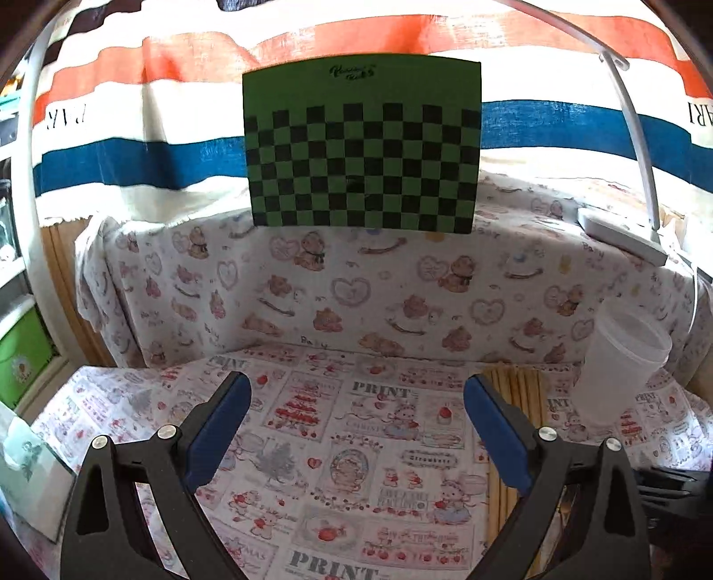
Seen from the camera, of the surface at (245, 520) and the surface at (392, 334) the further one is the surface at (392, 334).
The camera is separated from the surface at (277, 335) by 11.6 in.
The depth of the surface at (288, 196) is 7.7 in.
From where the picture was taken, the green checkered board at (363, 143) is about 6.5 in away.
From where the picture was taken, the surface at (551, 338) is about 9.5 in away.
The range from the camera to the surface at (362, 312) is 10.3 in.
In this image, the depth of the surface at (561, 131) is roughly 8.7 in.
The distance of the surface at (561, 131) from the green checkered board at (363, 143) is about 10.9 in.
